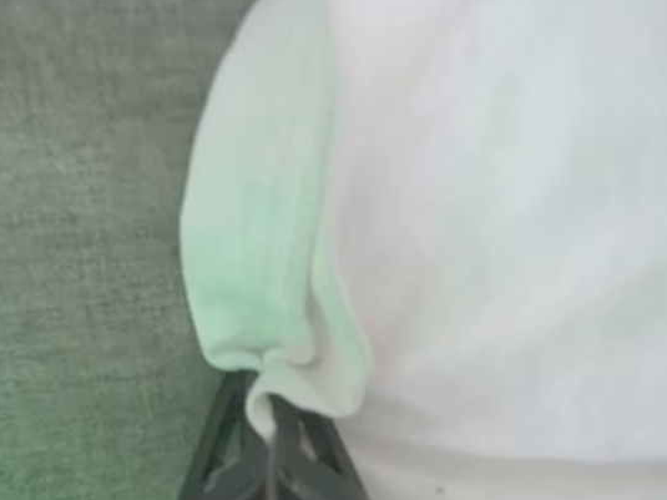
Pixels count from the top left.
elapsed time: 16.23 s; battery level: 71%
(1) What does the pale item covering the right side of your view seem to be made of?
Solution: It seems to be made of soft, thin fabric.
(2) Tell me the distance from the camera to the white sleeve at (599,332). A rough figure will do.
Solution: 11 centimetres
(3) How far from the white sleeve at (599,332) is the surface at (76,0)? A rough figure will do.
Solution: 10 centimetres
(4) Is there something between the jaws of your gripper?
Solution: Yes, a fold of cloth.
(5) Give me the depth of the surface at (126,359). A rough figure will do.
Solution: 9 centimetres
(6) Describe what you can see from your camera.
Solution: A pale white cloth item, possibly a garment, lies over a grey-green woven surface. Your dark gripper reaches in from the bottom and meets a bunched, folded edge of the cloth. Part of that edge has a light green tint.
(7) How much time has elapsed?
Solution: 16.23 s
